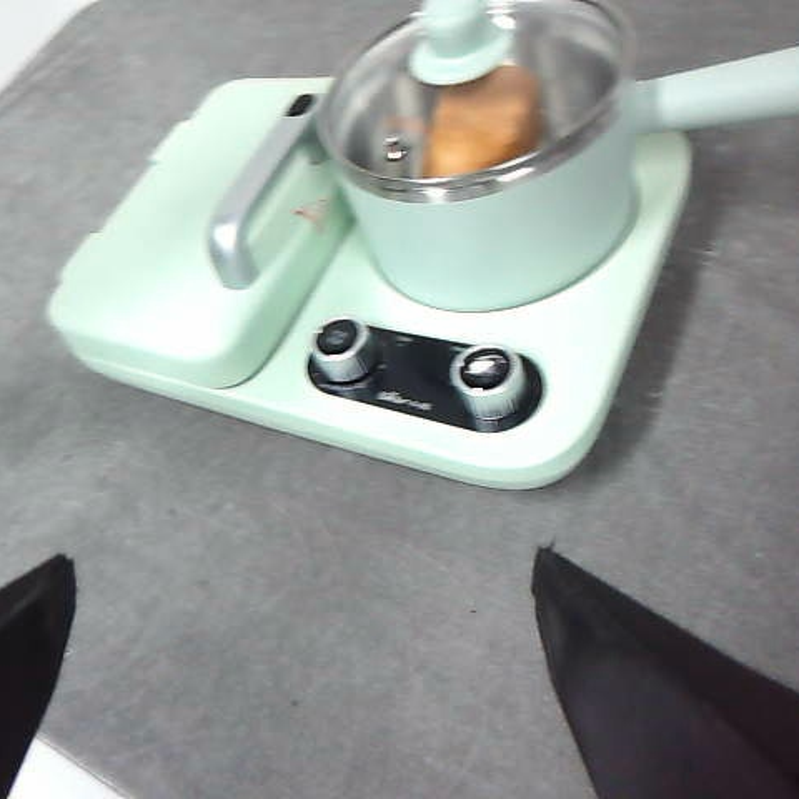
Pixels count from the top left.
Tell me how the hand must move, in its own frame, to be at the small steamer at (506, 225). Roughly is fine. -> 96 millimetres to the right, 19 millimetres up and 257 millimetres forward in the gripper frame.
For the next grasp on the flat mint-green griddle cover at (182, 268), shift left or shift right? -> My answer: left.
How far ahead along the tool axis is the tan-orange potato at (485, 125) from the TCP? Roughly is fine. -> That'd be 290 millimetres.
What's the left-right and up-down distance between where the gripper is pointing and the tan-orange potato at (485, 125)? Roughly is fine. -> Jog 89 millimetres to the right and 63 millimetres up.
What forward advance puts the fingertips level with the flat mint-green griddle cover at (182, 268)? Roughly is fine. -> 361 millimetres or so.
